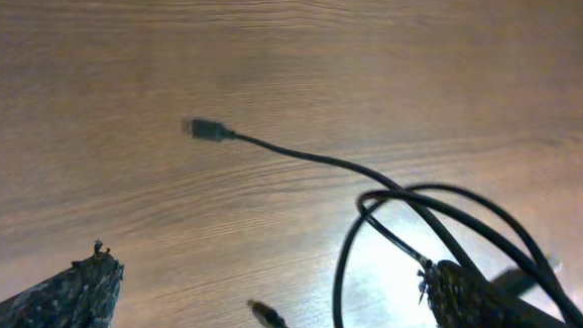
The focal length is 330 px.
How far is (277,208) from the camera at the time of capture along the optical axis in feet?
1.056

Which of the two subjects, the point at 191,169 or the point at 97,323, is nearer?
the point at 97,323

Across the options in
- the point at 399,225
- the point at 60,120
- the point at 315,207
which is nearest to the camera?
the point at 60,120

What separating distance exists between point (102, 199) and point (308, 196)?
18.6 cm

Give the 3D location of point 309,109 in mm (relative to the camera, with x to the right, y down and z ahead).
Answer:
(17, -55, 331)

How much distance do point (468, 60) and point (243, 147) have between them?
30.4 cm

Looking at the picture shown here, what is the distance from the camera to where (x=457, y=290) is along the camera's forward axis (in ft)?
0.285

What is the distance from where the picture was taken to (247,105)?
1.011 ft

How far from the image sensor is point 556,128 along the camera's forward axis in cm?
47.2

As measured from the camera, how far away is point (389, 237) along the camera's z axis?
14.62 inches

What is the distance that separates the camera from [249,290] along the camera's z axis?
0.314 meters

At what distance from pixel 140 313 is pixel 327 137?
0.236m

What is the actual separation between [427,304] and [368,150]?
0.200 meters

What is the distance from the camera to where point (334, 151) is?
1.125 ft

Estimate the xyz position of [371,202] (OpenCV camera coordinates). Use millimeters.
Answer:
(87, 42, 361)

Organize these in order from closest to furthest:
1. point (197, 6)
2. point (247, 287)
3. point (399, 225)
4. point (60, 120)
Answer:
1. point (60, 120)
2. point (197, 6)
3. point (247, 287)
4. point (399, 225)

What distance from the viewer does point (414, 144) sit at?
38.0 cm

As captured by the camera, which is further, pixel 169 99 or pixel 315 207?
pixel 315 207

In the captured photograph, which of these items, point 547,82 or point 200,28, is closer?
point 200,28

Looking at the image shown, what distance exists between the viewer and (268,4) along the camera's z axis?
1.026 ft

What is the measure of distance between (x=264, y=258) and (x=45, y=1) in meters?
0.285

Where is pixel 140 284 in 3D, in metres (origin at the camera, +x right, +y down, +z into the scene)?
(-0.130, 0.103, 0.278)
